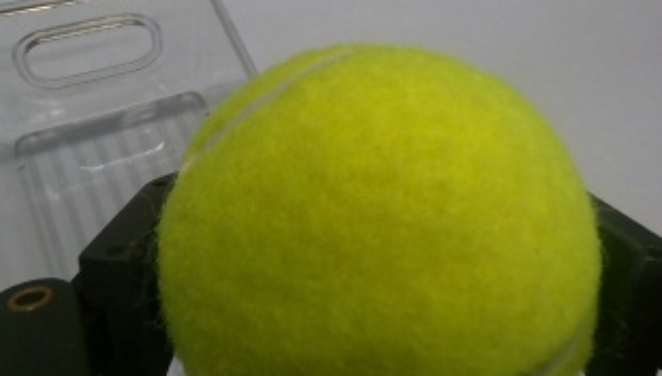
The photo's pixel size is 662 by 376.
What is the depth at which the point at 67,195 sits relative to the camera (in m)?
0.212

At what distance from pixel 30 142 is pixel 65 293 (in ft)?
0.608

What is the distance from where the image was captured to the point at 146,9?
0.188 metres

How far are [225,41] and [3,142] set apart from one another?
12.5 cm

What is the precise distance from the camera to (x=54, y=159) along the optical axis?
0.217 m

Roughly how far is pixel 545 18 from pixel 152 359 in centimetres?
35.6

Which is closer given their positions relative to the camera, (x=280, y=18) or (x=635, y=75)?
(x=280, y=18)

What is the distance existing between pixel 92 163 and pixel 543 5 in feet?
1.059

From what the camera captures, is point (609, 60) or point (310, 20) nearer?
point (310, 20)

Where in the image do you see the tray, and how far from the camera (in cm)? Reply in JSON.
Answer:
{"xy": [69, 99], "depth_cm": 22.9}

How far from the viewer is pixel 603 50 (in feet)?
1.117

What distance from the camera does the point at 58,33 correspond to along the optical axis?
17.7 centimetres

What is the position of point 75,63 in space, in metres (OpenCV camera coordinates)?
(-0.135, -0.066, 0.239)

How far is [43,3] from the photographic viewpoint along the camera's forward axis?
0.531ft

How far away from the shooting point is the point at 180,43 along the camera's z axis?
23.6 centimetres

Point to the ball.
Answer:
[379, 248]

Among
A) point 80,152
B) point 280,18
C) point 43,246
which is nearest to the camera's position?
point 43,246

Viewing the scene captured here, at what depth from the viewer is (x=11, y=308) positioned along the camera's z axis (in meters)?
0.064

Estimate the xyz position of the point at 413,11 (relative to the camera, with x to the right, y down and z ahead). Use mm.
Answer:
(54, -118, 314)
